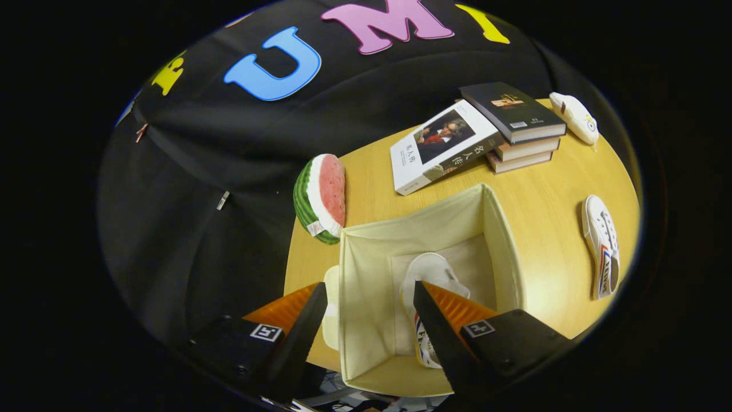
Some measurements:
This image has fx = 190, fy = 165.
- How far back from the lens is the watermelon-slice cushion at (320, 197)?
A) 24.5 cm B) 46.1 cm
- B)
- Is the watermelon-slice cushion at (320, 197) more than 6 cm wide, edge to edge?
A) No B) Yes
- B)
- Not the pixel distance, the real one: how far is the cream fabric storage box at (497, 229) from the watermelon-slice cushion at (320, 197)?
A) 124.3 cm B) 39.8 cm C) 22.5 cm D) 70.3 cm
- B)
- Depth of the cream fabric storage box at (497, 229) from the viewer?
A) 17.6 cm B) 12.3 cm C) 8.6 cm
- A)
